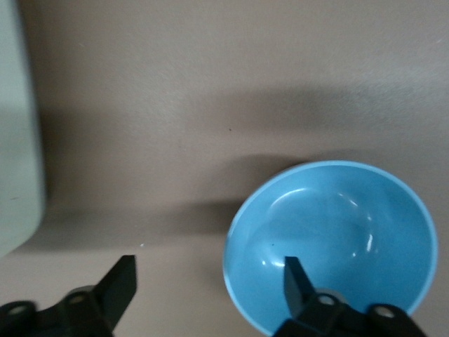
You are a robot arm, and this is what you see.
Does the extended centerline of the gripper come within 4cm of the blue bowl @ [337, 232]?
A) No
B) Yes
A
